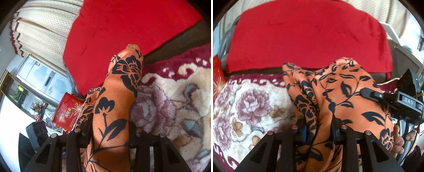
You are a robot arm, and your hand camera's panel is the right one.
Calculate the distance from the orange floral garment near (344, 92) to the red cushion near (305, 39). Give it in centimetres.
34.0 centimetres.
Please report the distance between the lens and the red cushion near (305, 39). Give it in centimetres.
33.5 centimetres.
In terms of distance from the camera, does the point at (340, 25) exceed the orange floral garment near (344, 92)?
Yes.
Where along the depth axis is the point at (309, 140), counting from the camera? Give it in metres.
0.080 metres.
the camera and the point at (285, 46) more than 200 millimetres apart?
Yes.
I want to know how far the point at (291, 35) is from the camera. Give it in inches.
12.5 inches.
